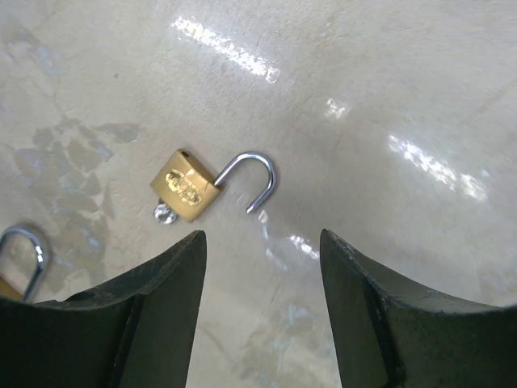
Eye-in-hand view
Suppose the picture were reflected as in a mirror. Where would the gripper sit relative to the key located at (164, 215), right or left? left
A crop window starts centred on the image; to move it farther from the key located at (164, 215), should it slide right or left? right
